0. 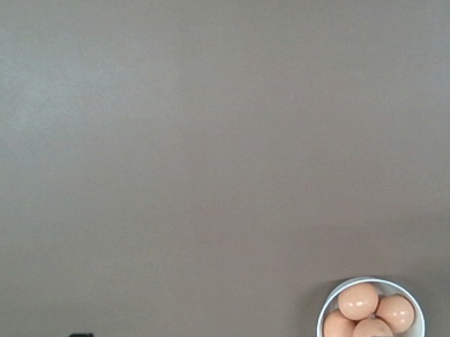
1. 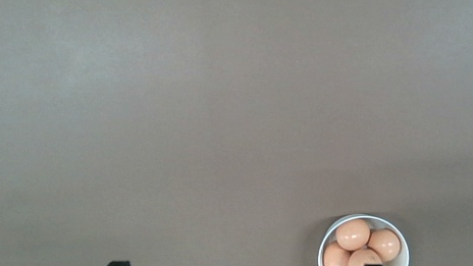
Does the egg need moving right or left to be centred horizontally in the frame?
left
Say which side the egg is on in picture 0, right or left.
right
